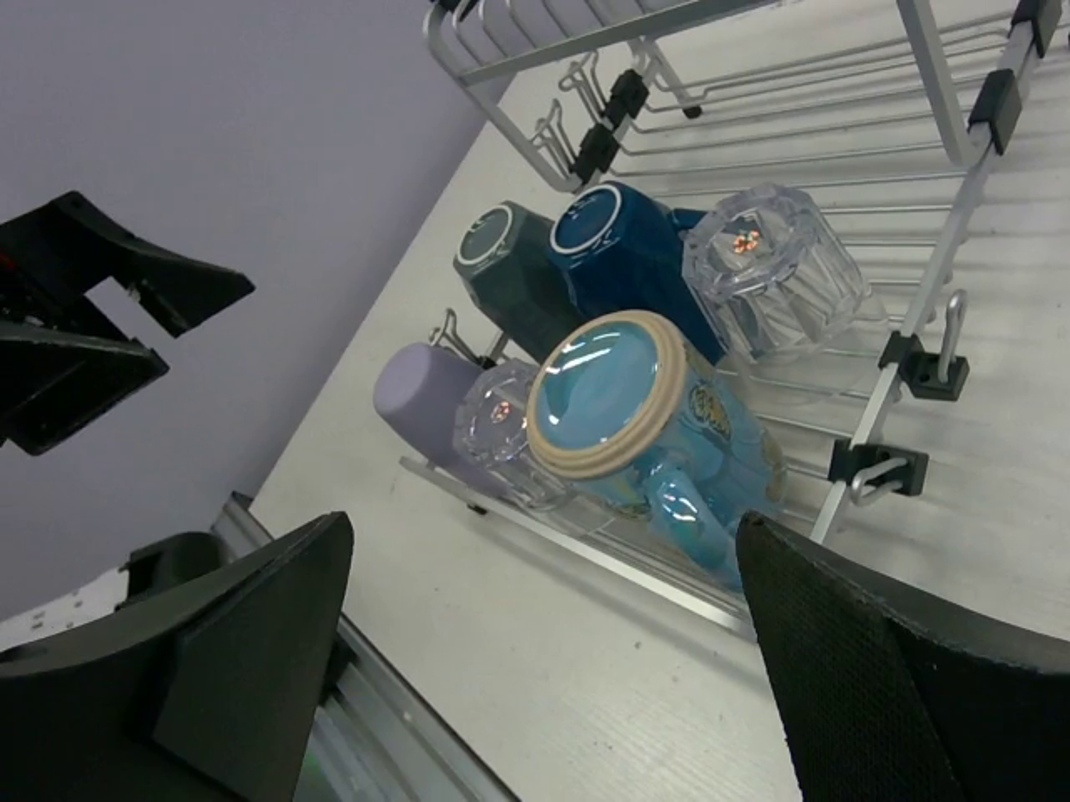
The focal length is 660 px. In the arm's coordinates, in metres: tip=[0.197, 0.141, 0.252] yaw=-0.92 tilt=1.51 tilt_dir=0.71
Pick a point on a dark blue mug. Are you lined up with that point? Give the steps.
Dark blue mug: at (614, 241)
Going straight down, the gripper lands at: (879, 683)
Offset right in the picture ~ -0.033 m
Offset up in the picture ~ 0.193 m
Picture right, in the arm's axes = (cos(yaw), sin(yaw)) = (cos(-0.92), sin(-0.92)) = (0.606, -0.796)
Picture up, in the arm's axes = (-sin(yaw), cos(yaw)) = (0.796, 0.606)
Move = offset right * picture right + offset up * picture up = -0.033 * (0.606, -0.796) + 0.193 * (0.796, 0.606) = (0.134, 0.143) m
Goal = tip + move = (0.197, 0.141) + (0.134, 0.143) = (0.331, 0.284) m
Distance to move = sqrt(0.134**2 + 0.143**2) = 0.196 m
Lined up (within 0.02 m)? 0.196 >= 0.02, so no
